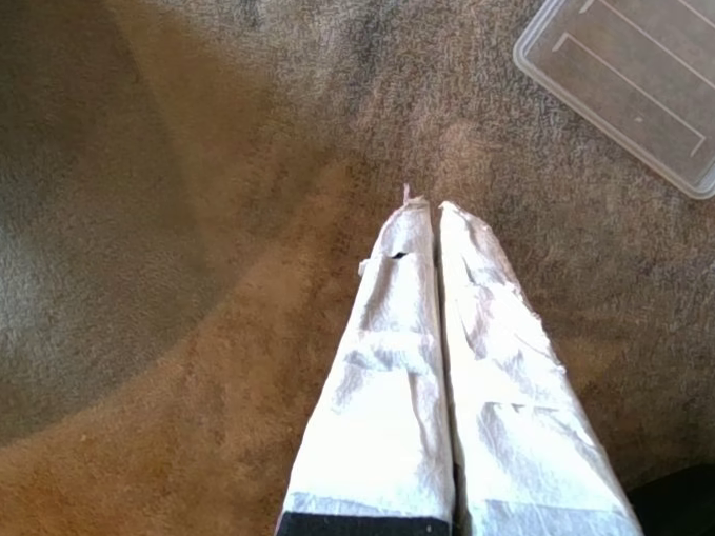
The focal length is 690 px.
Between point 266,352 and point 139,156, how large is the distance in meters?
0.186

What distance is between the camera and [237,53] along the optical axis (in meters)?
0.520

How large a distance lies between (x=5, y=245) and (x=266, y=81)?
0.252 meters

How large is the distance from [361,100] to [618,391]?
1.020 feet

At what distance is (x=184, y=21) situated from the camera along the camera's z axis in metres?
0.517

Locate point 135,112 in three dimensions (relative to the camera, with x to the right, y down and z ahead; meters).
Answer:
(-0.173, -0.121, 0.532)

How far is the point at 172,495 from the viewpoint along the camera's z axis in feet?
1.934

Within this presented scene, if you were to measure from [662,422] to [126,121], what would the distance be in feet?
1.617

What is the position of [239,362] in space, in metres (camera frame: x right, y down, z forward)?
(-0.097, 0.078, 0.565)

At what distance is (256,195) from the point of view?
1.767 ft

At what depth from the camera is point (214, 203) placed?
54.2 centimetres

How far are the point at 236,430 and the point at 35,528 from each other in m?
0.205

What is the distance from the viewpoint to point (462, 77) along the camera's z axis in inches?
20.29

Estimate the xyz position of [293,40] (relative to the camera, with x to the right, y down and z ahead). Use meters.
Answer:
(-0.049, -0.172, 0.516)

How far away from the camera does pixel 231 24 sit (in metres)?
0.516

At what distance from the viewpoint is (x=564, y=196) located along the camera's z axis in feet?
1.732

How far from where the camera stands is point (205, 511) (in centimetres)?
59.0

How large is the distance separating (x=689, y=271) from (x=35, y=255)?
0.523m
